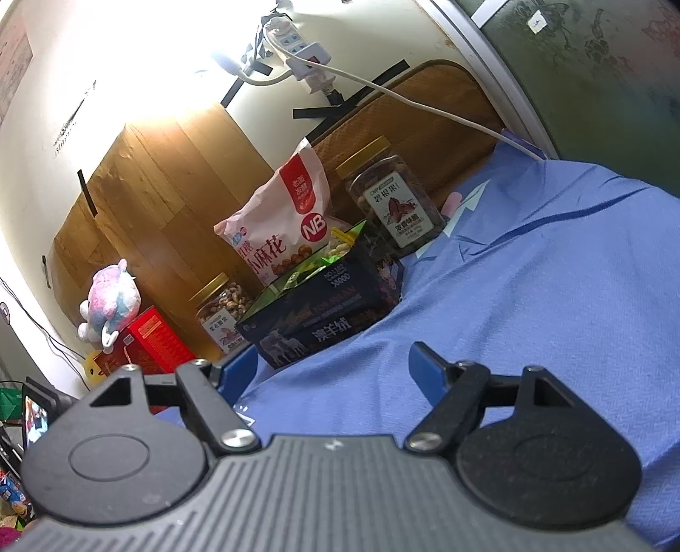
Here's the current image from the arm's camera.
Query: Which of the point at [467, 207] and the nut jar near [221, 314] is at the front, depth-wise?
[A] the point at [467, 207] [B] the nut jar near [221, 314]
Result: [A] the point at [467, 207]
Query: Which of the dark open tin box near [322, 314] and the red gift box near [148, 339] is at the front, depth-wise?
[A] the red gift box [B] the dark open tin box
Result: [B] the dark open tin box
Query: Which of the point at [113, 226] and the pink snack bag near [284, 229] is at the front, depth-wise?
[A] the pink snack bag near [284, 229] [B] the point at [113, 226]
Result: [A] the pink snack bag near [284, 229]
Query: Which of the point at [391, 357] and the point at [288, 249] is at the front, depth-wise?
[A] the point at [288, 249] [B] the point at [391, 357]
Result: [B] the point at [391, 357]
Query: Which of the point at [216, 91] and the point at [219, 270] is at the front, depth-wise?
[A] the point at [216, 91] [B] the point at [219, 270]
Result: [A] the point at [216, 91]
Query: Looking at this photo, what's the depth of the point at [405, 417]?
[A] 0.11 m [B] 0.18 m
Result: [B] 0.18 m
Query: How far would I have to move to get from the pink snack bag near [284, 229] to the nut jar near [221, 314] in a straight line?
[A] 0.38 m [B] 0.19 m [C] 0.09 m
Result: [B] 0.19 m
